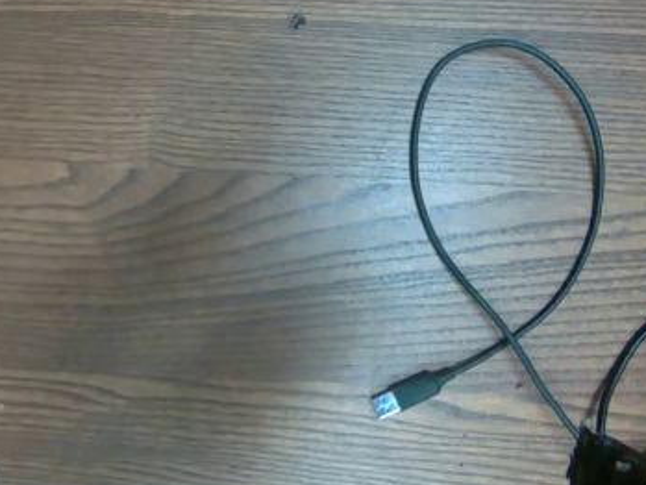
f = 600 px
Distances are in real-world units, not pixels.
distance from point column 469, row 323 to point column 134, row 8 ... 26.8 centimetres
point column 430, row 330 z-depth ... 35.5 centimetres
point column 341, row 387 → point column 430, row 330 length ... 6.2 centimetres
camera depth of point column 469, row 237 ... 35.5 centimetres
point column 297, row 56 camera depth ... 34.9 centimetres
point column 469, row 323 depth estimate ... 35.6 centimetres
